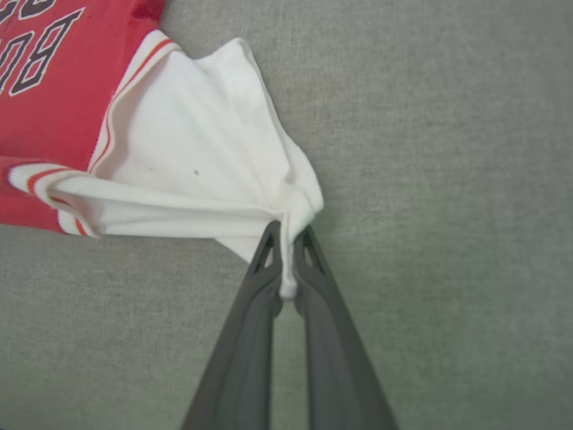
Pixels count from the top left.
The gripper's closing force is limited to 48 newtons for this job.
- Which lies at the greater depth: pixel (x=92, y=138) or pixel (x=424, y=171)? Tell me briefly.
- Comparing pixel (x=424, y=171) and pixel (x=92, y=138), the more distant object is pixel (x=92, y=138).
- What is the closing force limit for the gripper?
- 48 newtons
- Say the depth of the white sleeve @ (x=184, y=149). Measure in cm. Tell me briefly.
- The white sleeve @ (x=184, y=149) lies at roughly 13.8 centimeters from the camera.
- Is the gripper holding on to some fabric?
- Yes, it is.
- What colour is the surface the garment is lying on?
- The surface is grey.
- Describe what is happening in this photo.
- A gripper with two dark fingers is pinching the end of a white sleeve. The sleeve belongs to a red garment with striped trim and dark lettering, which lies on a plain fabric-like surface.
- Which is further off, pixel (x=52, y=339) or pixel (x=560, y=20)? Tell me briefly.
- Out of pixel (x=52, y=339) and pixel (x=560, y=20), the one further from the camera is pixel (x=52, y=339).
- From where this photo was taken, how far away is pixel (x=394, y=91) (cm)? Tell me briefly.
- From the lens, pixel (x=394, y=91) is about 12.3 centimeters away.
